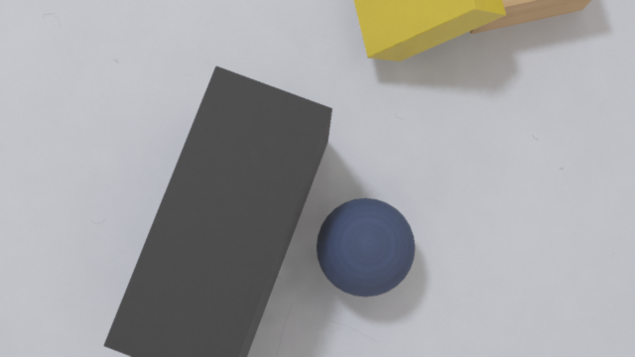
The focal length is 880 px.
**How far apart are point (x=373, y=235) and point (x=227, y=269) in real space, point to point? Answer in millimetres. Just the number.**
86

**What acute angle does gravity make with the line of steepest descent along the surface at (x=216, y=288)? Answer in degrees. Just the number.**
90

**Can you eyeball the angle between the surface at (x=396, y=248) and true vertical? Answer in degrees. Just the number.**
56

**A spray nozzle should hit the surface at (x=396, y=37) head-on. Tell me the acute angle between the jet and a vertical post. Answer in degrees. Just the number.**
43

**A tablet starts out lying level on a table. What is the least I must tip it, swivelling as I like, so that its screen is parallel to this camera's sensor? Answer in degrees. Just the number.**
8

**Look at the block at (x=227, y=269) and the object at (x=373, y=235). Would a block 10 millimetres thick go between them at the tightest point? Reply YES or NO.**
YES

